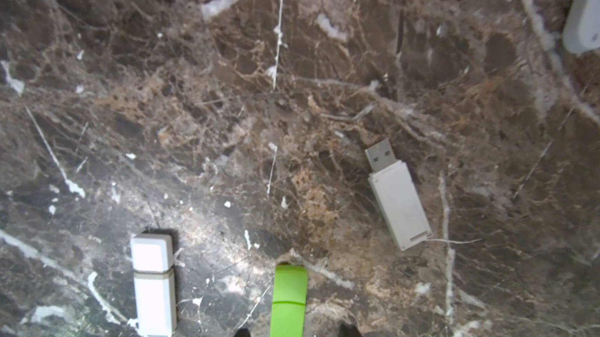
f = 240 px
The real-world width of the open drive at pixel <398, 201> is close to 0.02 m.
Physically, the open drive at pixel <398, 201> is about 0.05 m in length.
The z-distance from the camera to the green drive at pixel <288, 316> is 0.13 m.
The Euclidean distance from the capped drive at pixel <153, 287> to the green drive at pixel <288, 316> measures 0.07 m.
